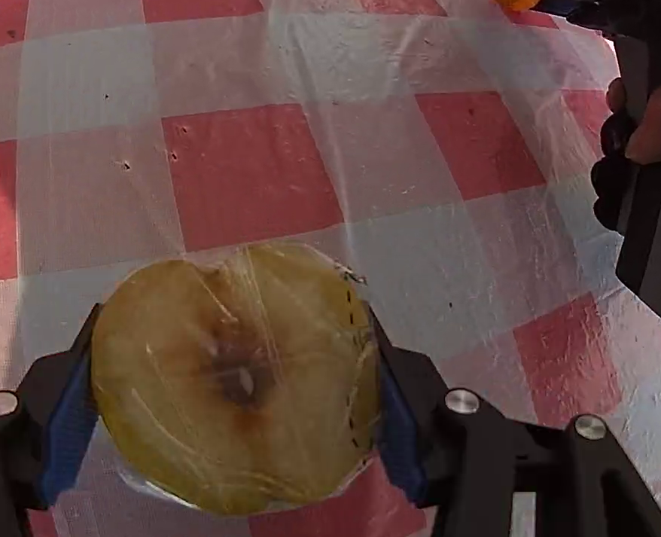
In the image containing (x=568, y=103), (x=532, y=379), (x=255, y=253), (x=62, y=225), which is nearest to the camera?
(x=255, y=253)

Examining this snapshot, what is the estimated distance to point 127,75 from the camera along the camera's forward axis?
0.161m

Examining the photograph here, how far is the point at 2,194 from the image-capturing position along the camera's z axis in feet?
0.427

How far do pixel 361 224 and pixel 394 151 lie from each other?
0.127 feet

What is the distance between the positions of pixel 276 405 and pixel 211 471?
19mm

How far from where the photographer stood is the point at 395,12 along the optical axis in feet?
0.729

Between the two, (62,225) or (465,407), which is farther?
(62,225)

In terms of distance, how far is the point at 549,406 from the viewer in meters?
0.168

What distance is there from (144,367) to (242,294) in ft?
0.088

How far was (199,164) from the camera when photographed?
15.7 centimetres

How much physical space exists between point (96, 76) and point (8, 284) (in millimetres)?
91

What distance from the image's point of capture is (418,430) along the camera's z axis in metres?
0.081

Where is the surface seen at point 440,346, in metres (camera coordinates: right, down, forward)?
(0.040, 0.028, 0.162)

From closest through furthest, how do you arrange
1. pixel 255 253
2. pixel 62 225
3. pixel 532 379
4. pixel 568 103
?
1. pixel 255 253
2. pixel 62 225
3. pixel 532 379
4. pixel 568 103

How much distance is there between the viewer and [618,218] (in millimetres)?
179

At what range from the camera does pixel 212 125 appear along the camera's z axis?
16.4 cm

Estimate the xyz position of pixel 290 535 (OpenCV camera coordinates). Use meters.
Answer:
(-0.008, 0.082, 0.126)

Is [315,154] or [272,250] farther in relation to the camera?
[315,154]

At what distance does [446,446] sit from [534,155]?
0.582 ft

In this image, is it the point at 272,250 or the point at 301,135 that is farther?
the point at 301,135

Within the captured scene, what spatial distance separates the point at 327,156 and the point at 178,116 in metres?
0.059

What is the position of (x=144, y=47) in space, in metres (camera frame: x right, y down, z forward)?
(-0.076, -0.093, 0.168)

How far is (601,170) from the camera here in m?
0.186
